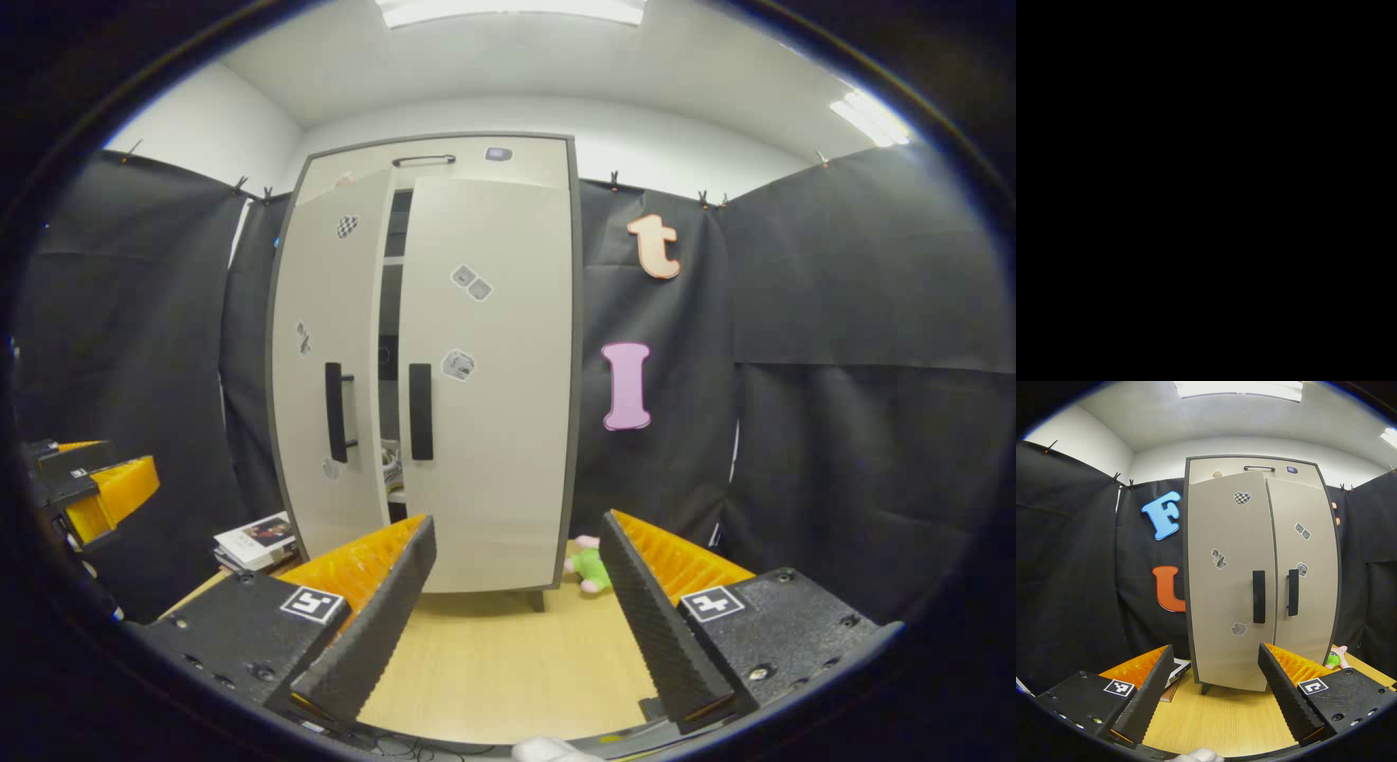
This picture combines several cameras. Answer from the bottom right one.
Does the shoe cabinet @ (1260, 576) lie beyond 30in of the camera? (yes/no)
No.
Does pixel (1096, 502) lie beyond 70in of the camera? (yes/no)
No.
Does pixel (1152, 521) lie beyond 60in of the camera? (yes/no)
No.
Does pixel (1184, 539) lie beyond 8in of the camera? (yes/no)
Yes.
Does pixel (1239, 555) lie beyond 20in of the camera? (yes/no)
No.
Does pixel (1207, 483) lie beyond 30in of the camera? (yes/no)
No.
